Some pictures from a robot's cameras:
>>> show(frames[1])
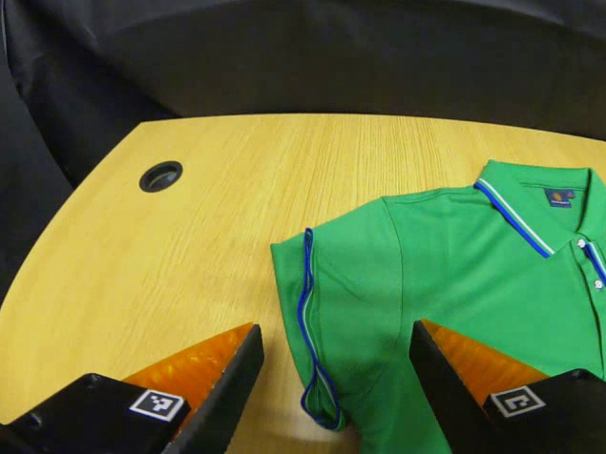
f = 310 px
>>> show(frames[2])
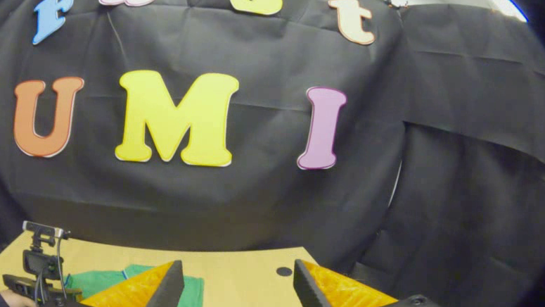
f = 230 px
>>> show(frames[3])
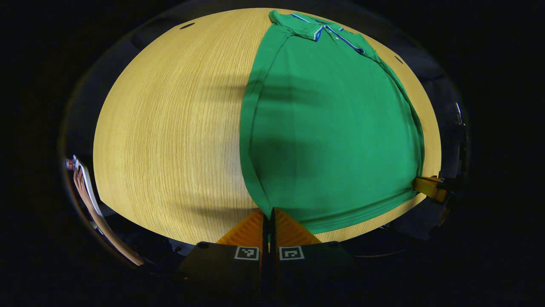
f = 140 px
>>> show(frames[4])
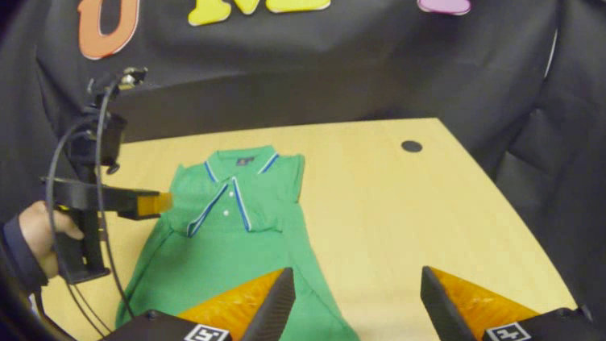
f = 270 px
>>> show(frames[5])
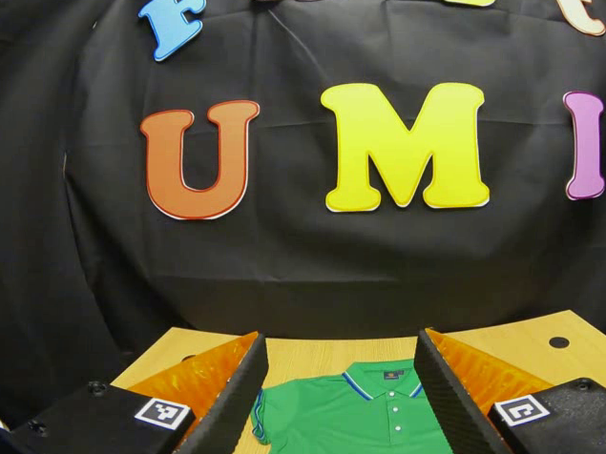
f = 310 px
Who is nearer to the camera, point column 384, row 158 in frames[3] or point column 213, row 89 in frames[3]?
Point column 213, row 89 in frames[3]
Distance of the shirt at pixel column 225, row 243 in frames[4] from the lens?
41.4 centimetres
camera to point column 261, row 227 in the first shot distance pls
24.6 centimetres
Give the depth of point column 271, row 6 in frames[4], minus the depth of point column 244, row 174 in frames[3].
36.5 centimetres
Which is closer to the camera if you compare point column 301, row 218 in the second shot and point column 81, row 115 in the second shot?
Point column 81, row 115 in the second shot
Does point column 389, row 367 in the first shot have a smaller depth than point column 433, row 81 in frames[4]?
Yes
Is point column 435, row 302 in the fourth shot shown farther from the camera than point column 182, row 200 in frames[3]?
No
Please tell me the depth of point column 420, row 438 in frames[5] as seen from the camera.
32.7 centimetres
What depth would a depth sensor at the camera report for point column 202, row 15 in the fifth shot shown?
60.2 centimetres
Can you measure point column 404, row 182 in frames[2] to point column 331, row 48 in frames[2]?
65.9 centimetres
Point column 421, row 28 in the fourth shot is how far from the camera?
50.3 centimetres
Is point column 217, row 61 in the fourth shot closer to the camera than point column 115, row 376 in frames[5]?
Yes
